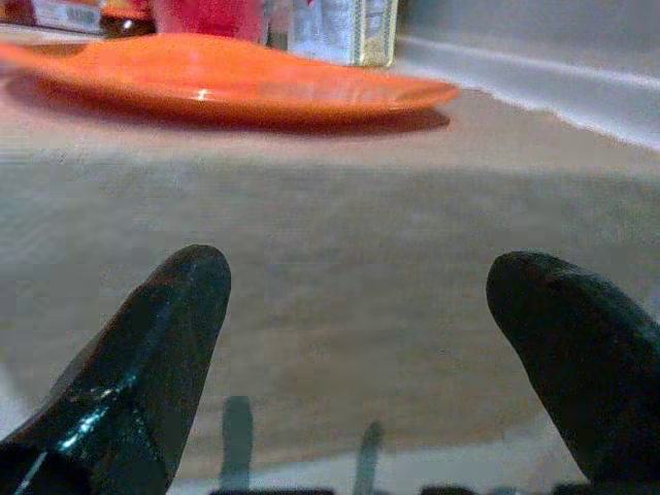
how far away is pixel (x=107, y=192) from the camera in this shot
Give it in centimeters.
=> 14
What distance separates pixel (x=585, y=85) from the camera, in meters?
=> 0.30
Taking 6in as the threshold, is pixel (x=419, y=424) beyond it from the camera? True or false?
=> true
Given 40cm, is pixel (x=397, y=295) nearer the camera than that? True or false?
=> true
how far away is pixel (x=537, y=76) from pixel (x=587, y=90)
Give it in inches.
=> 2
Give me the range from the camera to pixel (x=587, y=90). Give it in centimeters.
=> 30
